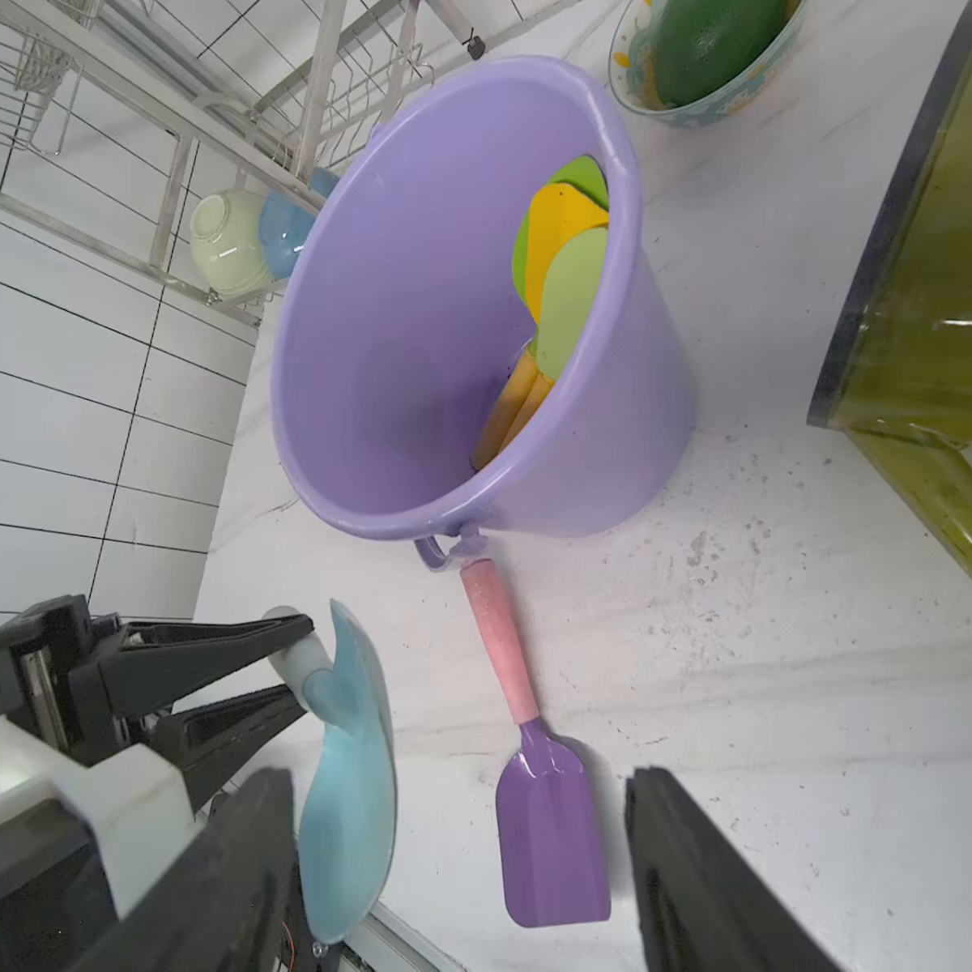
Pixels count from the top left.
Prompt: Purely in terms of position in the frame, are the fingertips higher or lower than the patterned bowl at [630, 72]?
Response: Lower.

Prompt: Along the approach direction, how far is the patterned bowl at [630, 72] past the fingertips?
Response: 375 mm.

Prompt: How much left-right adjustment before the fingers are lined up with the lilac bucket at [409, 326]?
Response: Left 36 mm.

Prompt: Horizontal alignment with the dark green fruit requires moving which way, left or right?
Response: Right.

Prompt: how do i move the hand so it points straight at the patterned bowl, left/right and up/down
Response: Right 110 mm and up 156 mm.

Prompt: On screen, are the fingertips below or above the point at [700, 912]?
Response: Above.

